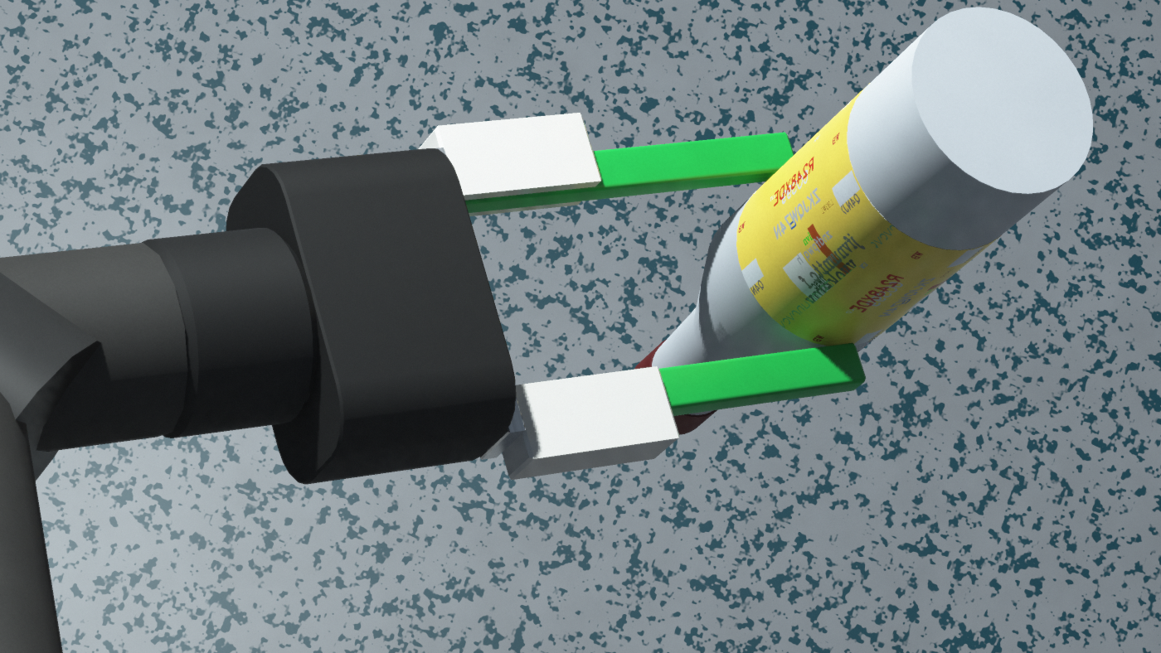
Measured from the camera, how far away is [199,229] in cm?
243.4

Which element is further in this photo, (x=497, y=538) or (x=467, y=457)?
(x=497, y=538)

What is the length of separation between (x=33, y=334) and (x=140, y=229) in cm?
150.9

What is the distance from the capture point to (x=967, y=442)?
2.438 m

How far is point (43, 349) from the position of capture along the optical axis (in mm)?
929

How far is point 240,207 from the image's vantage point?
1.025 metres

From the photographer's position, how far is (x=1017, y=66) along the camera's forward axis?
1006 millimetres

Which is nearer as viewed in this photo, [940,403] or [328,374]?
[328,374]

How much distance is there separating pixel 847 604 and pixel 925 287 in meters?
1.366

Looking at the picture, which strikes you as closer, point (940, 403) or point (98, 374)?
point (98, 374)

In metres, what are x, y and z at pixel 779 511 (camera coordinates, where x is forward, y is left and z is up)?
(2.412, -0.139, -0.129)

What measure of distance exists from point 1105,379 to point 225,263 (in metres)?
1.558

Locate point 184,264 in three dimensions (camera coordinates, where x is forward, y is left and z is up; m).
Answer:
(0.973, 0.111, 0.017)

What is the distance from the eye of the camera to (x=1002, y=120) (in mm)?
996

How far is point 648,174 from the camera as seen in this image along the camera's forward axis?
3.528ft

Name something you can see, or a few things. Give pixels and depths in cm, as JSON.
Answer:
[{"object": "bottle", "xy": [891, 195], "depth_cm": 100.8}]

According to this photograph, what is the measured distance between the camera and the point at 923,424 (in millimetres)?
2439

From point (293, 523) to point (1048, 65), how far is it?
1.424 m
